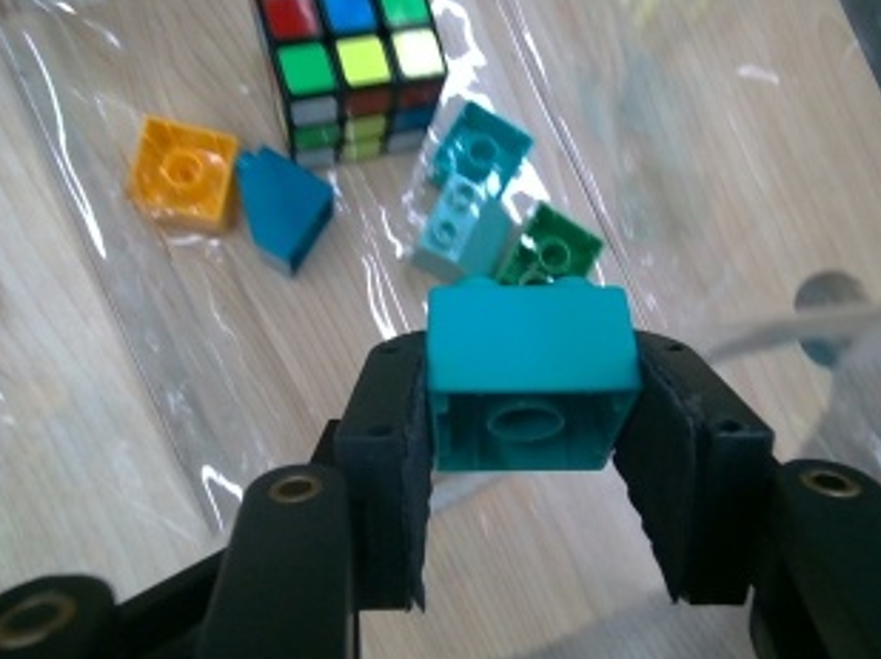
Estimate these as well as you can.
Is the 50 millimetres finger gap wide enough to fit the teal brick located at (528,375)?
Yes.
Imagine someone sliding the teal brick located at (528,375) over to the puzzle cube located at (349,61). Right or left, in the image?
left
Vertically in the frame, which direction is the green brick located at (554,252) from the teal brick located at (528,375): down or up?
up
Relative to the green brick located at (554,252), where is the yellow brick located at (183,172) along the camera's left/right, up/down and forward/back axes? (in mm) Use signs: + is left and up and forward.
(135, 25, -26)
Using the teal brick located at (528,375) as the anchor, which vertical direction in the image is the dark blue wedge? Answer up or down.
up
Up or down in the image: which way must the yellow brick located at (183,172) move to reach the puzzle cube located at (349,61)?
up
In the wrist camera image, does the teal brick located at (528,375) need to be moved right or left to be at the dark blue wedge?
left
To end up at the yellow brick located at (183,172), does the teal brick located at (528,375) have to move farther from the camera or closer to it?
farther
